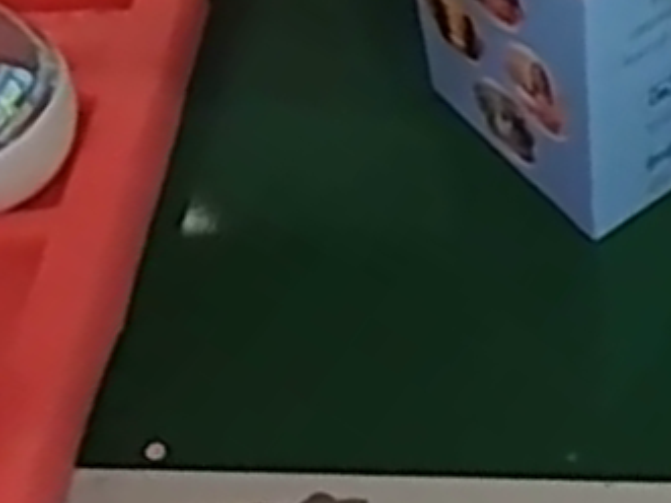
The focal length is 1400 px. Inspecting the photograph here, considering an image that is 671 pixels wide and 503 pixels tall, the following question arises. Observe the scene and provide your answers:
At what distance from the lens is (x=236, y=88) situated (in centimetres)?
59.8

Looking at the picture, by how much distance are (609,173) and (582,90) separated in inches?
1.88

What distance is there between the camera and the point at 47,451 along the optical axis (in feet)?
1.53

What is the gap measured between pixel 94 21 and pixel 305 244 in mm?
135

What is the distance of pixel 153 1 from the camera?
0.58m

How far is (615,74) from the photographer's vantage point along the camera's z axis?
0.45 meters

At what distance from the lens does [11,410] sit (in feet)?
1.56

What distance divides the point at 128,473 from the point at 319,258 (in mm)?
214

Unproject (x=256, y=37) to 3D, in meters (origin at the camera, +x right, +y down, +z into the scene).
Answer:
(-0.030, -0.087, 0.594)

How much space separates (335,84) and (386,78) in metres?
0.02

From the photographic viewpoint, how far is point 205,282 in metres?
0.65

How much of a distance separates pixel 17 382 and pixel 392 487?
0.410 ft

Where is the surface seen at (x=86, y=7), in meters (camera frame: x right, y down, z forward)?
(-0.099, -0.100, 0.612)

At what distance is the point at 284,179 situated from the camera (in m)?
0.64

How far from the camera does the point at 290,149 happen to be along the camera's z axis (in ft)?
2.04

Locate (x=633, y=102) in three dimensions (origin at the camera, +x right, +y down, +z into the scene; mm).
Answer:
(100, -51, 468)

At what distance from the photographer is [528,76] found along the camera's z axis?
48.2 centimetres

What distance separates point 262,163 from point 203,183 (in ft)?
0.09
